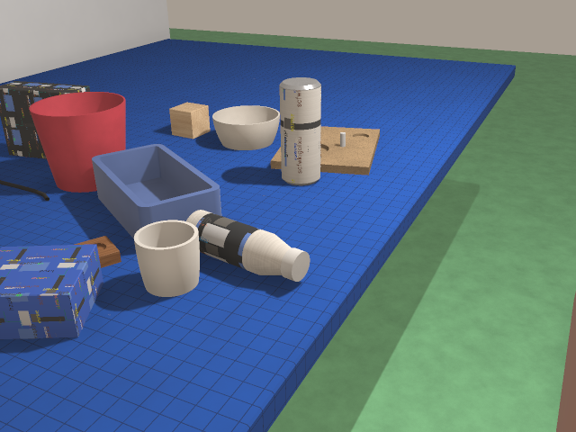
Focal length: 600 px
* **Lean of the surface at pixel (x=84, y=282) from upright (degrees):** 0
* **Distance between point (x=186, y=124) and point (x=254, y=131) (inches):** 5
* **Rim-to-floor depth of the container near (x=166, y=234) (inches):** 2
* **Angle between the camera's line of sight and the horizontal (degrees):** 26
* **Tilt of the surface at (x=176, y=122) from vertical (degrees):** 0
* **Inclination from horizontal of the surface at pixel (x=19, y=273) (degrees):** 0
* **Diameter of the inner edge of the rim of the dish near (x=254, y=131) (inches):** 4
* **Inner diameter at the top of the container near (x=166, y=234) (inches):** 2
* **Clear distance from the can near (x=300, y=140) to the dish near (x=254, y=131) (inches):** 4
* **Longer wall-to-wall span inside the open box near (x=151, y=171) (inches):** 7
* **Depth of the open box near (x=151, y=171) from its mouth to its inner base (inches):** 2
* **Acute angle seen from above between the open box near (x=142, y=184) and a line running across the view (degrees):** 58
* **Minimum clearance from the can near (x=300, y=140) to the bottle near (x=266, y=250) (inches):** 7
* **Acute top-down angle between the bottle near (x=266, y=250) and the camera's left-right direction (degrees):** 36
